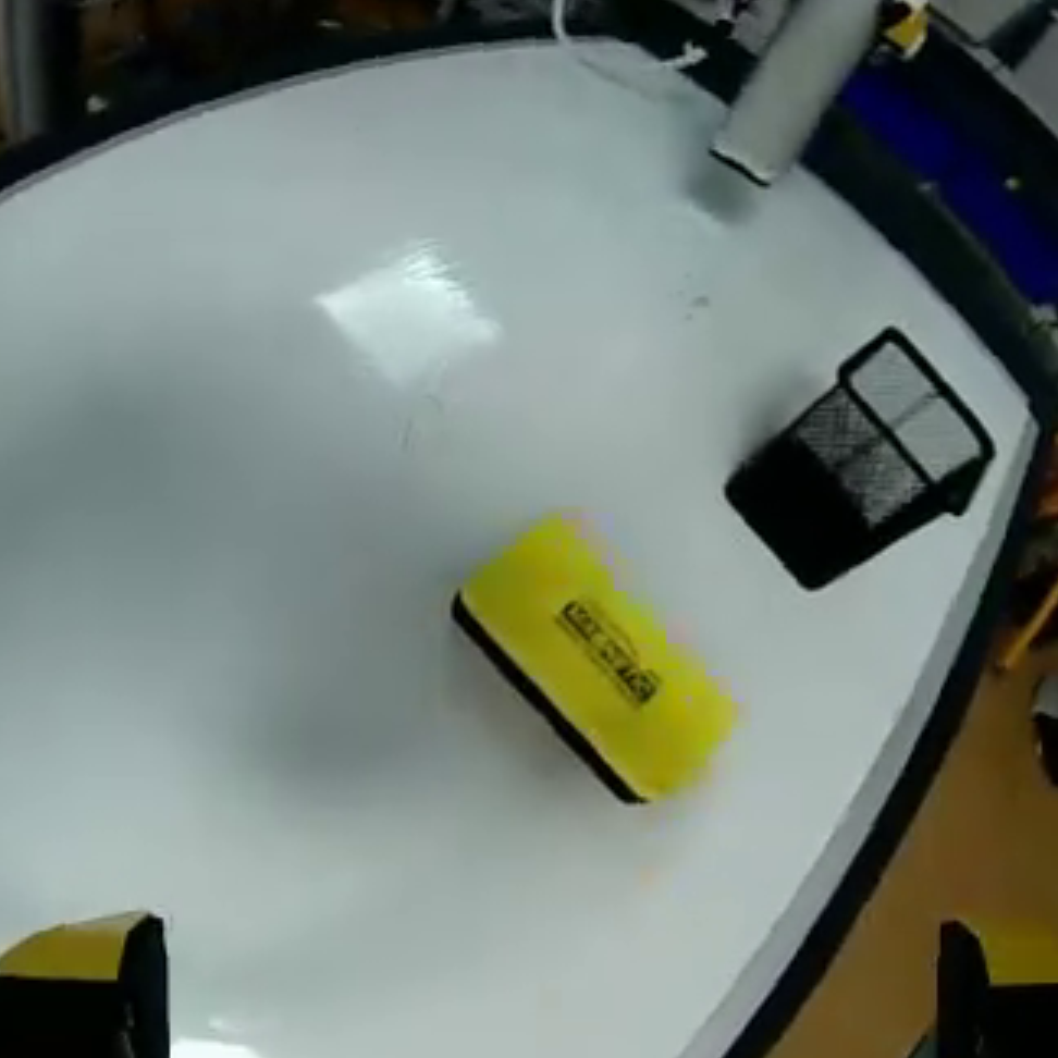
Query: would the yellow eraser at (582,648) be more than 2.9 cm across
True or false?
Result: true
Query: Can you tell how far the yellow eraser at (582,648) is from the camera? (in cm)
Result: Around 24.7 cm.
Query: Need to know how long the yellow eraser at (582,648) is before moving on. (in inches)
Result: About 4.3 in.
